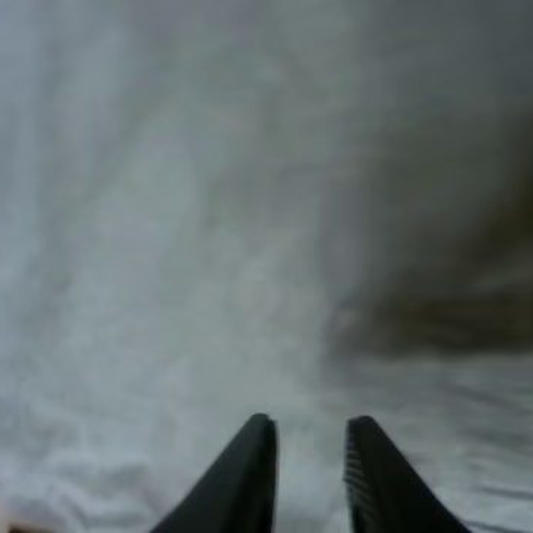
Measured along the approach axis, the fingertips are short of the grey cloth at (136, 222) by 59 mm.
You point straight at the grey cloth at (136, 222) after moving 50 mm to the left and 24 mm up.
